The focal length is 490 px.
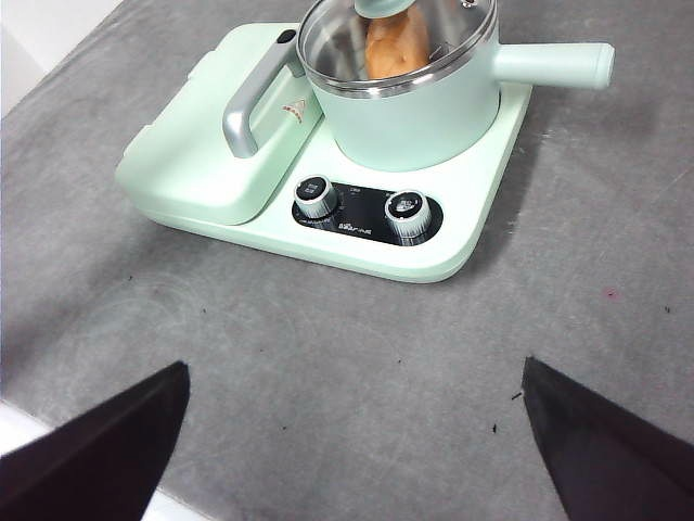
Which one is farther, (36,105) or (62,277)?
(36,105)

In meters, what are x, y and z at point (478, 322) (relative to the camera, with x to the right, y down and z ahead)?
(0.095, 0.050, 0.379)

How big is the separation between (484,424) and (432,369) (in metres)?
0.054

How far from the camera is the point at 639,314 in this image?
0.349 metres

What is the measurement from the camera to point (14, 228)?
0.622 metres

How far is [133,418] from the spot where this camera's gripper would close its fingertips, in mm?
52

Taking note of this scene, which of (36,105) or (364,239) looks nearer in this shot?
(364,239)

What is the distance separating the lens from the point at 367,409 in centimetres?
36.4

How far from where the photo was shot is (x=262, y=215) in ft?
1.423

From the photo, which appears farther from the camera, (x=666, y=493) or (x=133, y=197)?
(x=133, y=197)

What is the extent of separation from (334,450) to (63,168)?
0.560m

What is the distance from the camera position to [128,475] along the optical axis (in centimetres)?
9.6

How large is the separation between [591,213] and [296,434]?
296mm

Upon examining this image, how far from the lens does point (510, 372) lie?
351 millimetres

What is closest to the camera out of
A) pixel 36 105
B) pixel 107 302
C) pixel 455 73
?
pixel 455 73

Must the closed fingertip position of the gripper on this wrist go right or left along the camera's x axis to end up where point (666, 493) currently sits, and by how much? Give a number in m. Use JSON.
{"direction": "right", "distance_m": 0.046}

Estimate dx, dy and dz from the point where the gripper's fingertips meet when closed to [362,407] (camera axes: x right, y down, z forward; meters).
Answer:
(0.004, 0.082, 0.243)

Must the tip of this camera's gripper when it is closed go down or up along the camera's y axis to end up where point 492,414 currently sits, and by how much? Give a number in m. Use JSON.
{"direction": "down", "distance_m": 0.077}

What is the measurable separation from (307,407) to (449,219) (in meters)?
0.182

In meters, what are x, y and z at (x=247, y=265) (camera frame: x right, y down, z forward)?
(-0.106, 0.006, 0.478)

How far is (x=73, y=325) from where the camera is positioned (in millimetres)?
497

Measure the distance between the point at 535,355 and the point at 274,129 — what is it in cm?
28.9

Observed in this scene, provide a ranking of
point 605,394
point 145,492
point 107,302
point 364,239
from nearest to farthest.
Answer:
1. point 145,492
2. point 605,394
3. point 364,239
4. point 107,302

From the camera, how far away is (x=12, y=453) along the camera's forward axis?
0.080 meters

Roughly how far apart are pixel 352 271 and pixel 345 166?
95 millimetres

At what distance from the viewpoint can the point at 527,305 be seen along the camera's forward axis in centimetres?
37.6

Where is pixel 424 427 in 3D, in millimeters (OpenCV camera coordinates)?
(48, 119, 346)
